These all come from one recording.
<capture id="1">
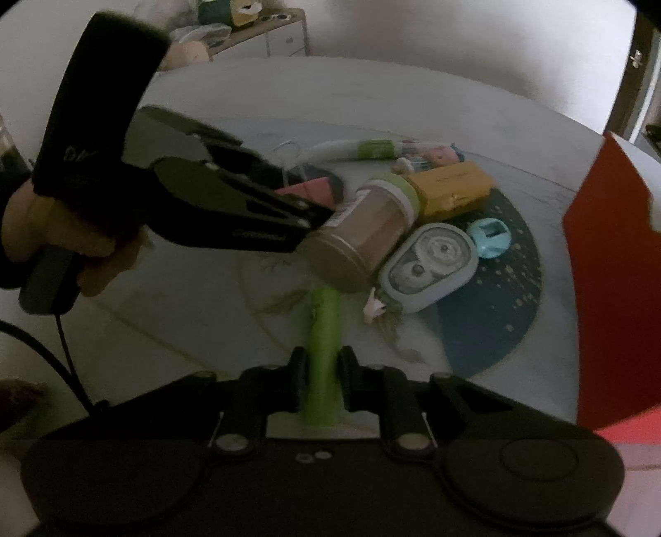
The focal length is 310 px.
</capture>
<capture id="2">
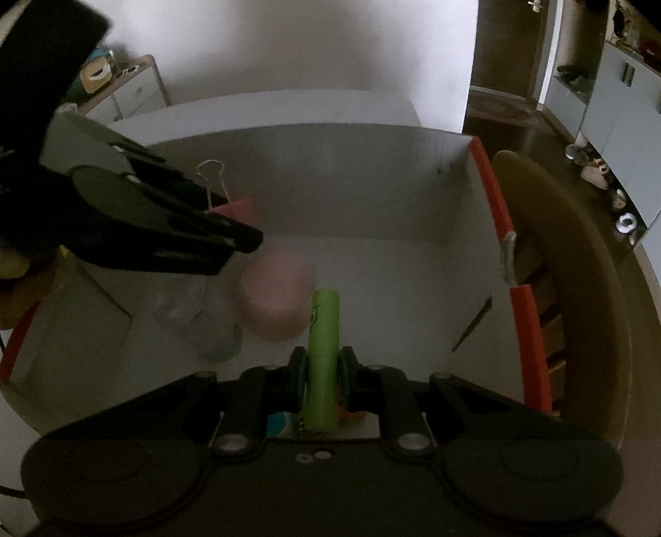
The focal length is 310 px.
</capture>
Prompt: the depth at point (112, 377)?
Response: 20.4 centimeters

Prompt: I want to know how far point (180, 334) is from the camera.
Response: 16.6 centimeters

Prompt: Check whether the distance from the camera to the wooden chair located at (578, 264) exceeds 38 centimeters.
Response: nope

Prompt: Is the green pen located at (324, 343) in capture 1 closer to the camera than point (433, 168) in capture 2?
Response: yep

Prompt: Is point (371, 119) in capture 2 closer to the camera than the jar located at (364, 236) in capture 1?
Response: nope

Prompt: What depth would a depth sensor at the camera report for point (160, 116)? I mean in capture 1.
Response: 14.9 centimeters

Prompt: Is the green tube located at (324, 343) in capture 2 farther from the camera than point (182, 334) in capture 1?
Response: nope

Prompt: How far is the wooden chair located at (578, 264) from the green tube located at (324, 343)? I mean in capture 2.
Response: 25.0 centimeters

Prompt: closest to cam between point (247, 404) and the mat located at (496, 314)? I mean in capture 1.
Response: point (247, 404)

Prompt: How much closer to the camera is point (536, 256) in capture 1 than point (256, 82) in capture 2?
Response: 79.9 centimeters

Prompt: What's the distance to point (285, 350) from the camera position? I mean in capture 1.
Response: 17.9 centimeters

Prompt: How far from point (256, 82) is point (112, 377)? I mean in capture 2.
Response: 118.4 centimeters

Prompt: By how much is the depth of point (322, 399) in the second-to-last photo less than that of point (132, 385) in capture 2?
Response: 7.6 centimeters

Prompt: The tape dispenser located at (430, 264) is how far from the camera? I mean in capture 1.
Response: 19.0 centimeters

